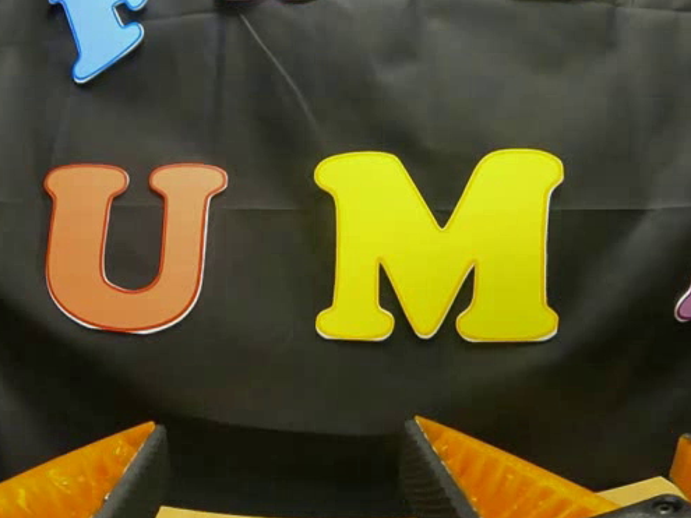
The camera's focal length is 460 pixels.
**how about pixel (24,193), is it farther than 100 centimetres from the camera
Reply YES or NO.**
NO

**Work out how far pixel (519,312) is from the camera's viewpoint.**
55.1 centimetres

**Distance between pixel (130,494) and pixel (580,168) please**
61.1 centimetres

